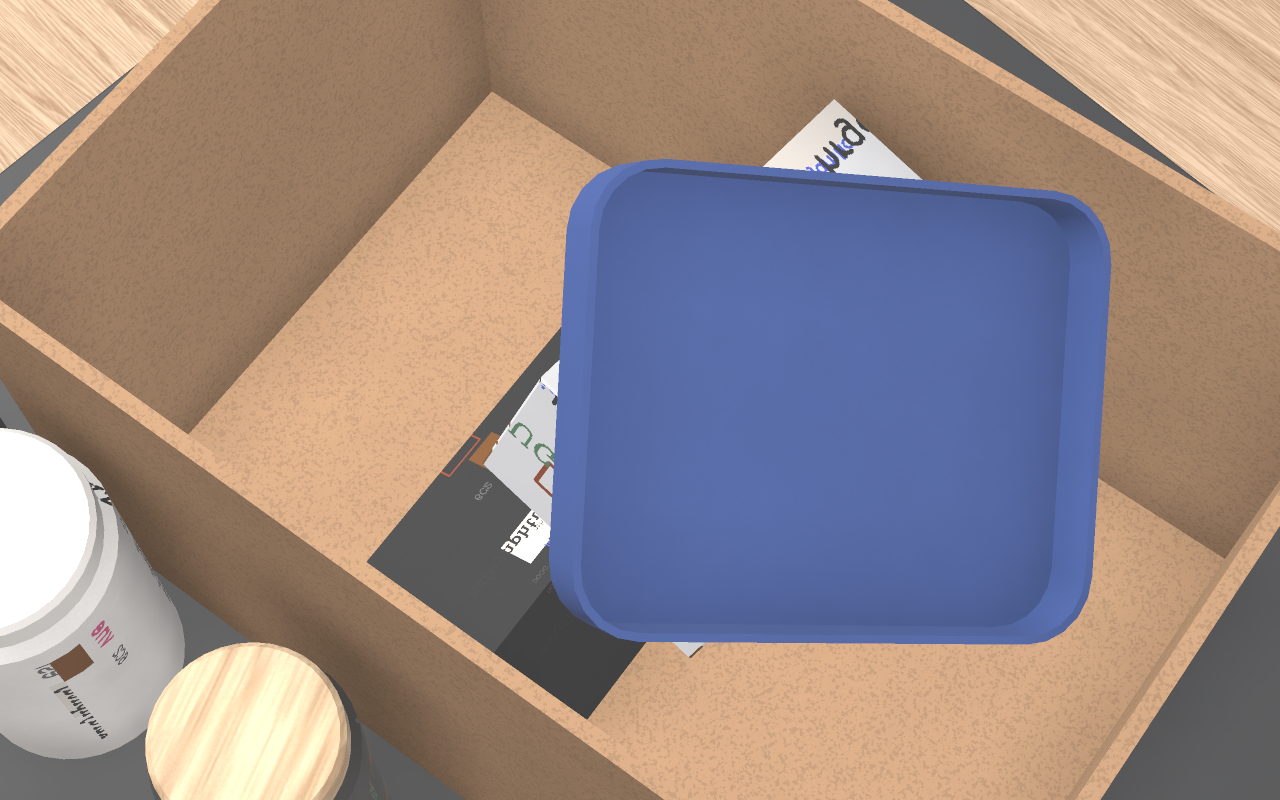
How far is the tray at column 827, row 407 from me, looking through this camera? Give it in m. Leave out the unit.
0.686
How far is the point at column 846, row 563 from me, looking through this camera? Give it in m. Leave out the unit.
0.691
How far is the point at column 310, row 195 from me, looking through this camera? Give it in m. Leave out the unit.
0.875
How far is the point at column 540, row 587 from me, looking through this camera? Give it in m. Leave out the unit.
0.780
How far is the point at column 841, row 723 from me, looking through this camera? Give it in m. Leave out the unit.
0.855
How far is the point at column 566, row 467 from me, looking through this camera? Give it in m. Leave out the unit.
0.649
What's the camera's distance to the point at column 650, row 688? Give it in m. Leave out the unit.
0.860
